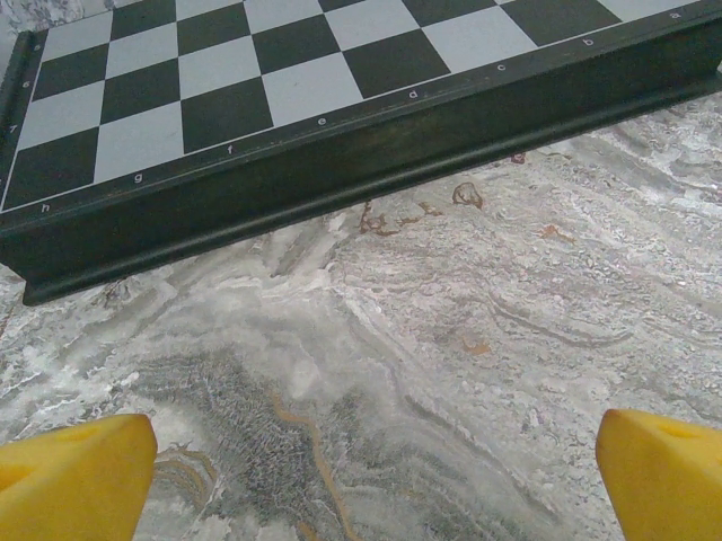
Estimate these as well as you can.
farther one between the surface at column 334, row 95 and the surface at column 508, row 352 ... surface at column 334, row 95
farther object (the surface at column 322, row 233 | the surface at column 91, row 51) ... surface at column 91, row 51
the surface at column 394, row 143 z-depth (metres) ... 0.193
range the surface at column 595, row 381 to the surface at column 91, row 51 (metres) ... 0.300
estimated depth of the surface at column 143, row 149 (metres) ... 0.191
the surface at column 143, row 149 ↔ the surface at column 334, row 95 distance (metres) ... 0.086
the surface at column 595, row 381 z distance from camera (metres) ... 0.152
